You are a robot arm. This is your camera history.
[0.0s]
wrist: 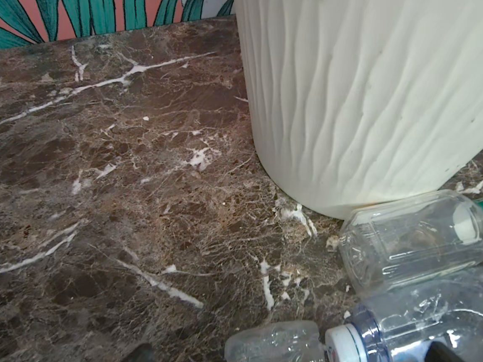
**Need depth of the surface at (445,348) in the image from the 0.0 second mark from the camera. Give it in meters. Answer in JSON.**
{"result_m": 0.075}

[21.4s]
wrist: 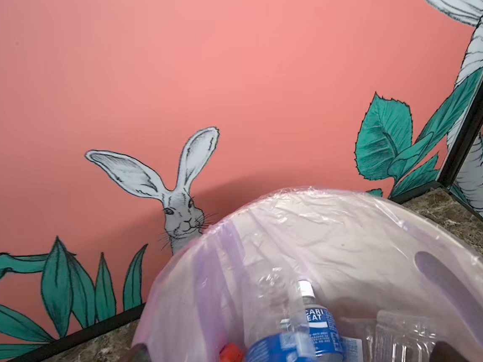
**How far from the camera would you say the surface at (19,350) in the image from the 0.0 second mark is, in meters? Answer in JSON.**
{"result_m": 0.229}

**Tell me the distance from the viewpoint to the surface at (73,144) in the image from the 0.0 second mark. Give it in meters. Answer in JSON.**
{"result_m": 0.332}

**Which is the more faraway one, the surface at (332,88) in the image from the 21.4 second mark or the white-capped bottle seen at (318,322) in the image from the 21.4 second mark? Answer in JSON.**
{"result": "surface at (332,88) in the image from the 21.4 second mark"}

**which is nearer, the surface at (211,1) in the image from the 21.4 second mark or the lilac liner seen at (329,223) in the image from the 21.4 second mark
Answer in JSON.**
{"result": "lilac liner seen at (329,223) in the image from the 21.4 second mark"}

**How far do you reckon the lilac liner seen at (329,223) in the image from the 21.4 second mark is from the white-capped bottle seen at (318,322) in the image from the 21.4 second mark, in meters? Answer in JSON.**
{"result_m": 0.101}

